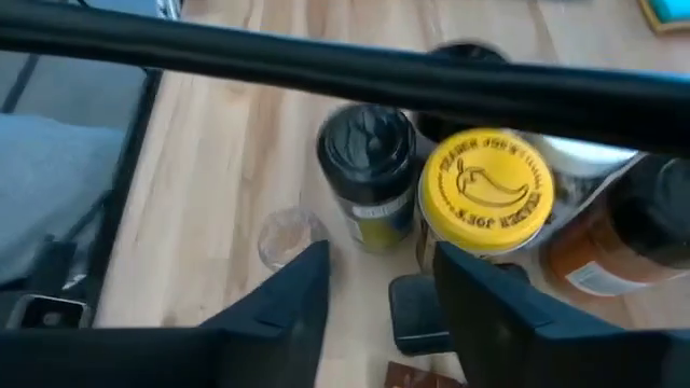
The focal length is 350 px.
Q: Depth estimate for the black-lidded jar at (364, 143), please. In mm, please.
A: The camera is 150 mm from the black-lidded jar at (364, 143).
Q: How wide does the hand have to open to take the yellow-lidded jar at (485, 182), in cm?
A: 4.9 cm, roughly.
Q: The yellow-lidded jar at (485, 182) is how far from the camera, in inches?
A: It's 5.1 in away.
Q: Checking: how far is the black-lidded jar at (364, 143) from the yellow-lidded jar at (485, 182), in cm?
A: The distance is about 5.2 cm.
